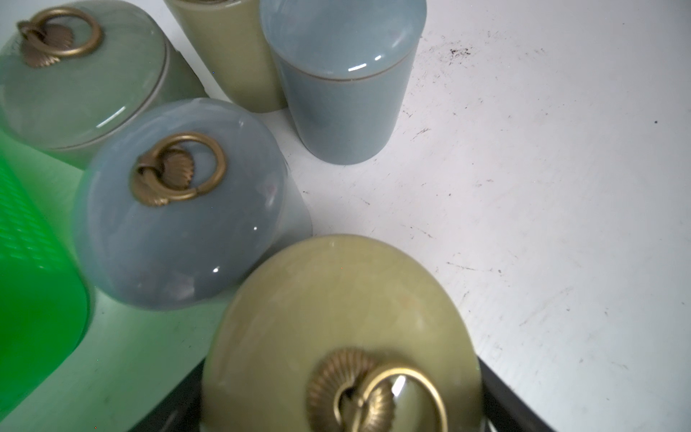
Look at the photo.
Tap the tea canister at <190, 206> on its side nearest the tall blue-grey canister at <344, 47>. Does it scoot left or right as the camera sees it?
Left
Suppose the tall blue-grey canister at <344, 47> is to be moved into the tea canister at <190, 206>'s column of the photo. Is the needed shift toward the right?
No
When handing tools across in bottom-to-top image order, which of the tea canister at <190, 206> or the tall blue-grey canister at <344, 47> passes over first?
The tea canister
